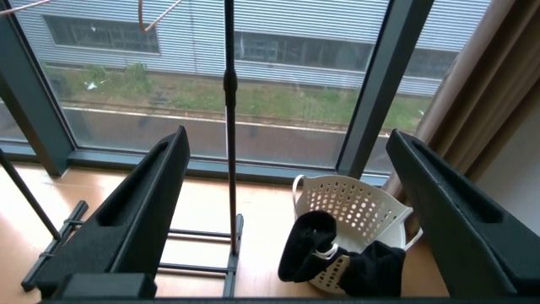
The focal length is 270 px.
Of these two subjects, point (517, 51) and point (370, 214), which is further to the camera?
point (370, 214)

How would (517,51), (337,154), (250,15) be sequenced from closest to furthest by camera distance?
(517,51) < (250,15) < (337,154)

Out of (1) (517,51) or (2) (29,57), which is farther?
(2) (29,57)

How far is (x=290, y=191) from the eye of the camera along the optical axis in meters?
1.516

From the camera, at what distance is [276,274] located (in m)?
1.165

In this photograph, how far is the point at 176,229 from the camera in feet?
4.153

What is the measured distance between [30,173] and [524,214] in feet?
7.266

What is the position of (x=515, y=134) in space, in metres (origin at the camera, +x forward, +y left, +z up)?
(1.030, -0.940, 0.069)

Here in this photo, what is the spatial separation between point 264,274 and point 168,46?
3.402ft

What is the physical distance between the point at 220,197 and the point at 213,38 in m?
0.769

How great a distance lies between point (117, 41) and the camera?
1.119m

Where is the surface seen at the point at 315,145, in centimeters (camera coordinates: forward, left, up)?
(147.0, -25.6, 3.8)

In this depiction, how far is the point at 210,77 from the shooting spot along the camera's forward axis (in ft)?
3.989

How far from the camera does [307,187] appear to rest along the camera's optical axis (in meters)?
1.092

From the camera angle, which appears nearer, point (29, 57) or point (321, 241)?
point (321, 241)

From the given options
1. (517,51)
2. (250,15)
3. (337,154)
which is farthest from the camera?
(337,154)

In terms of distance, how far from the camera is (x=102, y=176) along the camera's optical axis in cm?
144.6

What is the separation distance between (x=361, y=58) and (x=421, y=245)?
94.8cm

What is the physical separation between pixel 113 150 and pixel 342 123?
1242 mm

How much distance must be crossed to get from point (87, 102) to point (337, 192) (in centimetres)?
125.9

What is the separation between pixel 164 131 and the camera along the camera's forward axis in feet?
4.671

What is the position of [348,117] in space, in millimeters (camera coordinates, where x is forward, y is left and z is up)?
(1351, -398, 172)

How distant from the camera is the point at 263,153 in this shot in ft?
4.963
